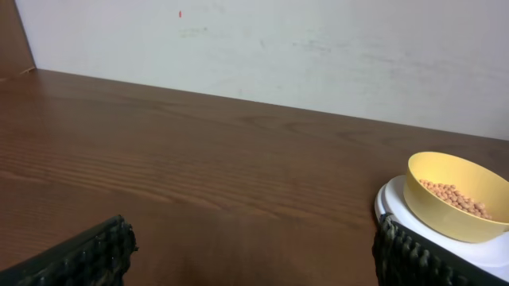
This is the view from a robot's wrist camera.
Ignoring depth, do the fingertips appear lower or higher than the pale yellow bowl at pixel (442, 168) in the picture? lower
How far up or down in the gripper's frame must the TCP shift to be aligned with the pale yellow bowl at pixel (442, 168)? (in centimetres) down: 10.4
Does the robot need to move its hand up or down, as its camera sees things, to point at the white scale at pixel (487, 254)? down
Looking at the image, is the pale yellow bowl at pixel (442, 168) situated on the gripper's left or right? right
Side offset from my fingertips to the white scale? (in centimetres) right: 23.5
